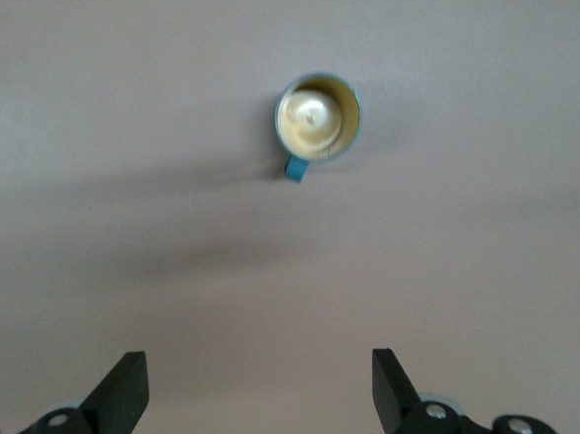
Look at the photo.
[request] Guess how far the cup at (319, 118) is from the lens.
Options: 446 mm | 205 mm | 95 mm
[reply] 446 mm
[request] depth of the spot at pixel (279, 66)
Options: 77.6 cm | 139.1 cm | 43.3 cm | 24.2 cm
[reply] 43.3 cm
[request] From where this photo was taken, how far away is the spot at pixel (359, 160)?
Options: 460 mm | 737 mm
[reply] 460 mm
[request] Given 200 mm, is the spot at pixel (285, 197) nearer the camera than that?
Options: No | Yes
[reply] No
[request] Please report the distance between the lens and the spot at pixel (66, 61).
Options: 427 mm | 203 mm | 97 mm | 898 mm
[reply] 427 mm
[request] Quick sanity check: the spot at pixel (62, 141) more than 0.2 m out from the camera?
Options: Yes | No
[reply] Yes
